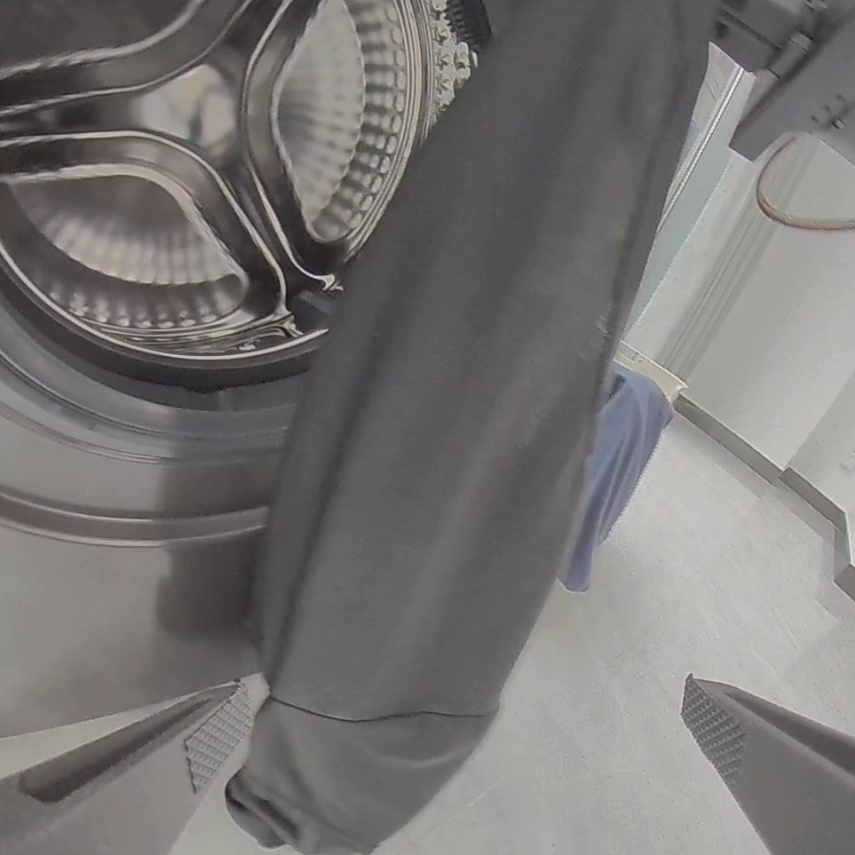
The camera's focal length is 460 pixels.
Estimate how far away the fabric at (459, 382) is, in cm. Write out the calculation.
Actual size ~ 10.9 cm
Edges: (323, 344), (594, 420)
Size in pixels = sqrt((594 - 323)**2 + (420 - 344)**2) = 281 px
Depth = focal length * actual size / size in pixels = 460 * 10.9 / 281 = 17.8 cm
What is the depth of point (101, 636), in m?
0.26
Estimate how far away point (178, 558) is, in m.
0.26
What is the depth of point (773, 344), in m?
1.92
